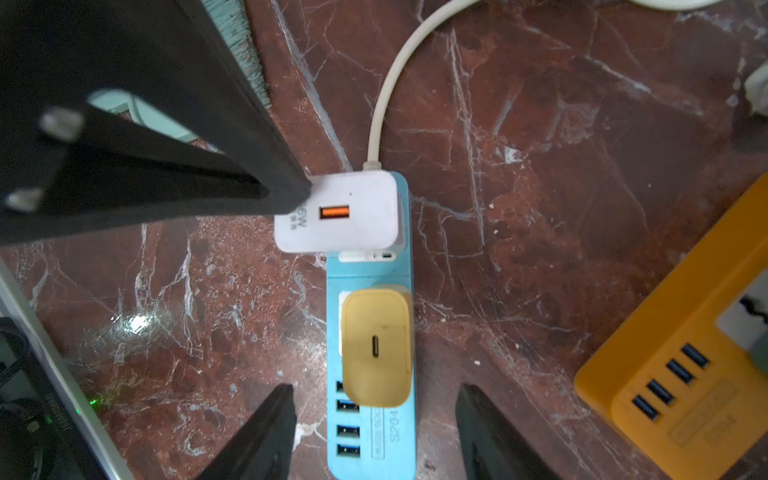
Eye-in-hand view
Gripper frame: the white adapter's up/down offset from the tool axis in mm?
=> up: 50mm
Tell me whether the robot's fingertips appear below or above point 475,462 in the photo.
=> above
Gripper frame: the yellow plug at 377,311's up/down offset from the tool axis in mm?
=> up: 17mm
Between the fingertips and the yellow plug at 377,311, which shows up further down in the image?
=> the fingertips
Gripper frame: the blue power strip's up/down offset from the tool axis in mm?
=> down: 64mm
